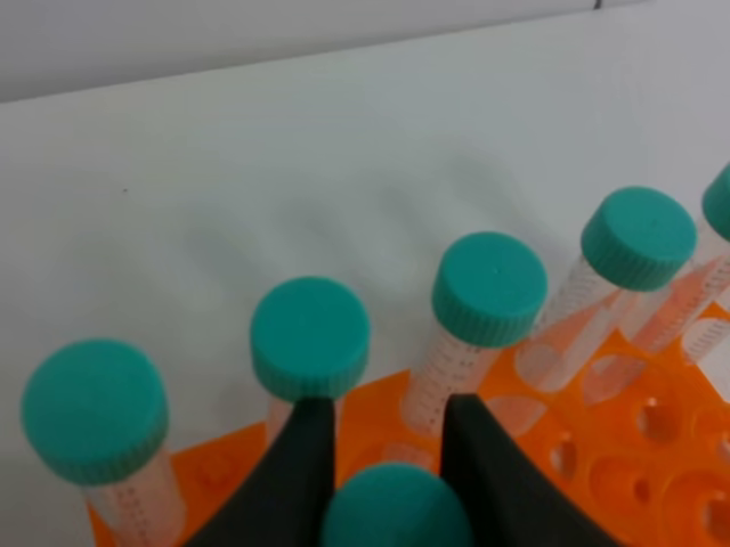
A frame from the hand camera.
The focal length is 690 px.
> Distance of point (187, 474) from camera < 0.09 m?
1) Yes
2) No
2) No
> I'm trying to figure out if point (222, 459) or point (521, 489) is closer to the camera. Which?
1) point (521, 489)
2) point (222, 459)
1) point (521, 489)
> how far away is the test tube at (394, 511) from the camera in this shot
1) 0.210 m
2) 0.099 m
2) 0.099 m
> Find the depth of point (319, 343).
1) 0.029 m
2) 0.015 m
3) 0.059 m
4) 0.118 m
4) 0.118 m
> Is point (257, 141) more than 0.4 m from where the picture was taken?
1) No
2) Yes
1) No
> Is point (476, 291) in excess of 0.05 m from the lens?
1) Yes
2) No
1) Yes
